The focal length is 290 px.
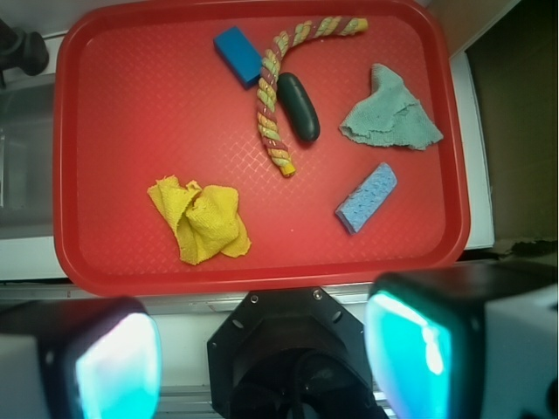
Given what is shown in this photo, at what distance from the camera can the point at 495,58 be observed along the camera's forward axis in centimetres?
27.2

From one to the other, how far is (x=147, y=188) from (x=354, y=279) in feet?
0.72

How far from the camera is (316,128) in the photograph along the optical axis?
0.28 meters

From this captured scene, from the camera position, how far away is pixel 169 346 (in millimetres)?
277

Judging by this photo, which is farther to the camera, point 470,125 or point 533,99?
point 470,125

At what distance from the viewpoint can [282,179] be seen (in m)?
0.29

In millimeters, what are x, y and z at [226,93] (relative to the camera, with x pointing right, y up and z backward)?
(-40, 123, -294)

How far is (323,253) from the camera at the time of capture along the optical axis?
0.930ft

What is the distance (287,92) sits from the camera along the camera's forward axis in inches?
11.00

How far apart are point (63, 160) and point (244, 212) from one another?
0.19 meters

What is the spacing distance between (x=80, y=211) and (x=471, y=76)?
44.7 cm

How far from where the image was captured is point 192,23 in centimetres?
29.8

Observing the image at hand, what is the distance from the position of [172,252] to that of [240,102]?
16.6 centimetres

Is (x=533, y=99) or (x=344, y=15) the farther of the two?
(x=344, y=15)

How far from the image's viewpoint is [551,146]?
224mm

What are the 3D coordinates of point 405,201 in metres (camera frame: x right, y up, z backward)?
(0.142, 0.013, -0.288)

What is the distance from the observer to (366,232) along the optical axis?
0.936ft

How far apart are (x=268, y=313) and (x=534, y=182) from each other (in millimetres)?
273

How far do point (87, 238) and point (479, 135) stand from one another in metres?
0.43

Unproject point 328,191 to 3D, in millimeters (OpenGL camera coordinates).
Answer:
(63, 22, -288)
